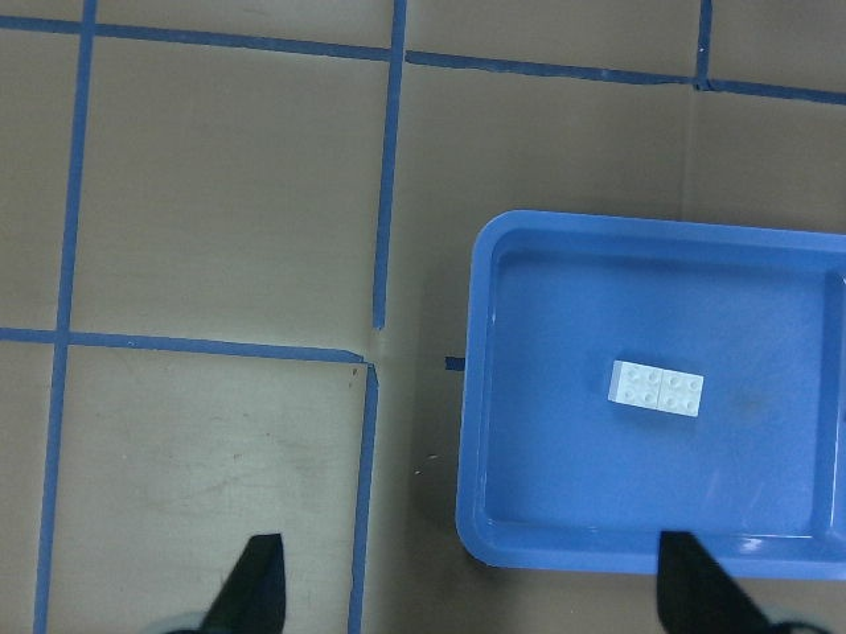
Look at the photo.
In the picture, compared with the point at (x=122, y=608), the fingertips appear higher.
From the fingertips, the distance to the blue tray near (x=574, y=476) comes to 350 mm.
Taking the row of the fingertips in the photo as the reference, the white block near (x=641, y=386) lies above it.
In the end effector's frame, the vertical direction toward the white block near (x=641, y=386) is down.
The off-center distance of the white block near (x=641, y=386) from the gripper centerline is 151 mm to the right.
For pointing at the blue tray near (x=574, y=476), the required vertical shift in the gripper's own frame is down.
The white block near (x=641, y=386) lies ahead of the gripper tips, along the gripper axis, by 311 mm.
